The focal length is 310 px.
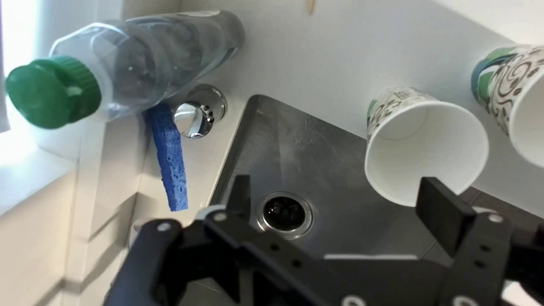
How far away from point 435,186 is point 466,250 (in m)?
0.06

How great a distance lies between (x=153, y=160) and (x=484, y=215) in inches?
15.02

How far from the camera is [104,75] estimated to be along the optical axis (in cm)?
14.9

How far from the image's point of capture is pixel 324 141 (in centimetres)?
56.4

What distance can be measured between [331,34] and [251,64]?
0.09 metres

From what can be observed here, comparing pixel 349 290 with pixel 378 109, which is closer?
pixel 349 290

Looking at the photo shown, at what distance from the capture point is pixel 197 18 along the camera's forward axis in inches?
8.92

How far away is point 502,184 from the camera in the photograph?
1.169 ft

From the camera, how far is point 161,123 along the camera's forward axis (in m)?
0.33

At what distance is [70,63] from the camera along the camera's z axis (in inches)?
5.43

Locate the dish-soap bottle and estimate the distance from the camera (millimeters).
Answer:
[148,63], 171 millimeters

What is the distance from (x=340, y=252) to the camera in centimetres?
67.1

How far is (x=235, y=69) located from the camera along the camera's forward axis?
347 mm

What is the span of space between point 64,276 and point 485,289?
459mm

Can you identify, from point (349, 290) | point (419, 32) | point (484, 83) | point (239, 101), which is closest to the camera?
point (349, 290)

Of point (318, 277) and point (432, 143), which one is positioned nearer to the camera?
point (318, 277)

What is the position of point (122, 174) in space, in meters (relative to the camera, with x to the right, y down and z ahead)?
(-0.178, 0.024, 0.365)

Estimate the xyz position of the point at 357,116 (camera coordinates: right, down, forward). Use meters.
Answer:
(0.092, -0.042, 0.348)
